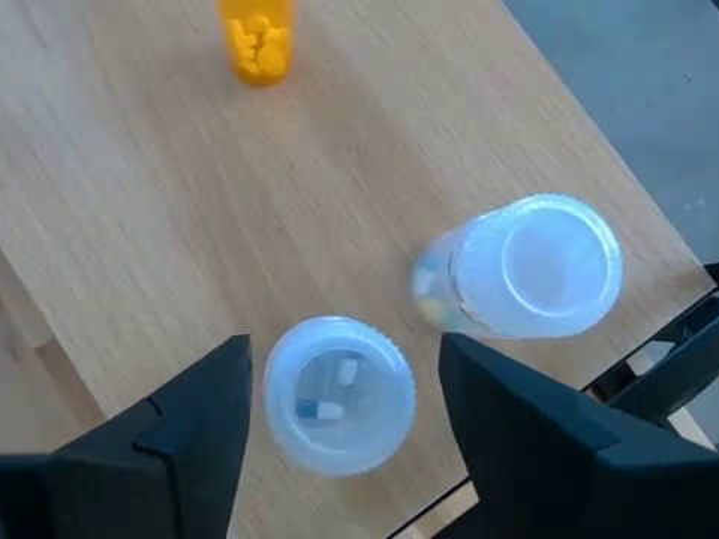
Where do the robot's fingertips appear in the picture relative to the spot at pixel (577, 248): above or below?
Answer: Below.
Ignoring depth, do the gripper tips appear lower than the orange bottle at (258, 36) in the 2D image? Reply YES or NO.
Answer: YES.
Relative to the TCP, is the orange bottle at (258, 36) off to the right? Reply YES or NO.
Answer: NO.
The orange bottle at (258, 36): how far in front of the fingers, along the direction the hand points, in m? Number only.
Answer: 0.08
